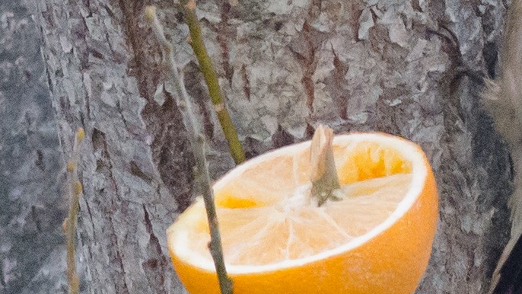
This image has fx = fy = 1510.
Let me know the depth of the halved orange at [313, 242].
~0.373 m
